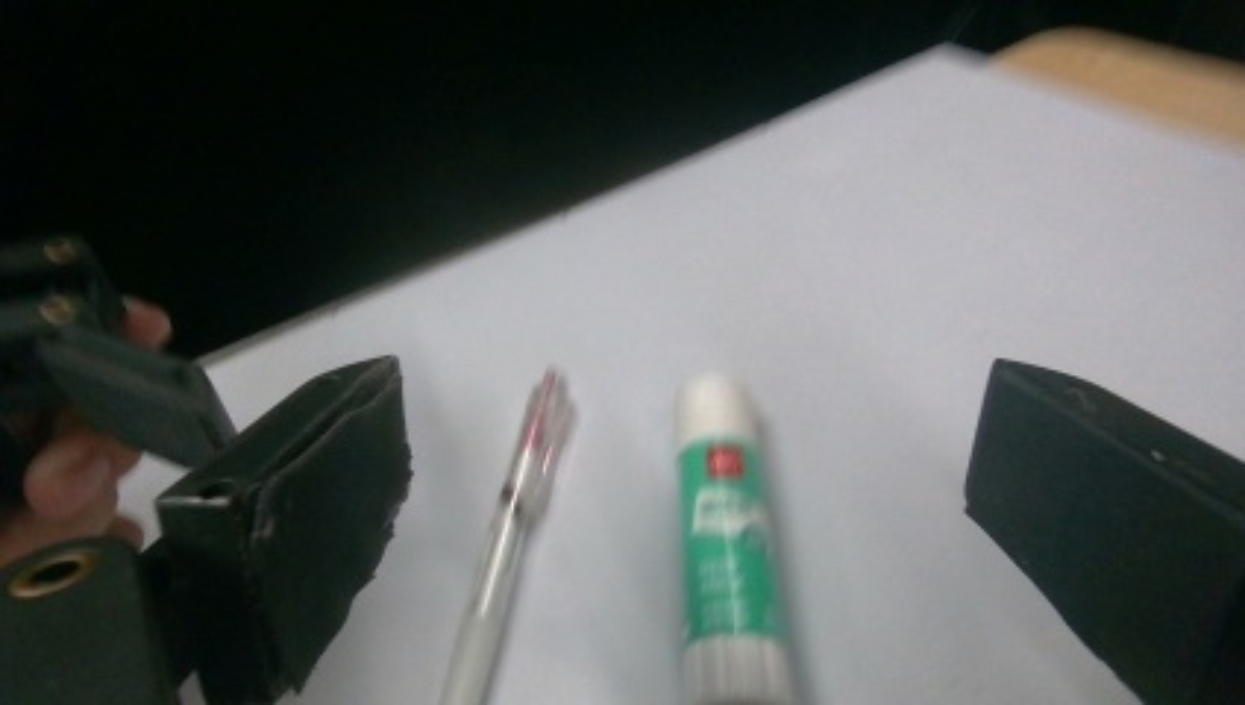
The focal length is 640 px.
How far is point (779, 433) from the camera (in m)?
0.215
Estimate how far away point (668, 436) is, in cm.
22.3
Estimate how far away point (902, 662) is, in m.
0.160
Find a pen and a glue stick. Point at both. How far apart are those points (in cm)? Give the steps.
Pen: pixel (512, 553), depth ~ 20.0 cm
Glue stick: pixel (720, 553), depth ~ 16.4 cm
Gap in the image plane ~ 6.1 cm
Depth gap = 20.0 - 16.4 = 3.6 cm
Straight-line distance = sqrt(gap in the image plane**2 + depth gap**2) = sqrt(6.1**2 + 3.6**2) = 7.1 cm
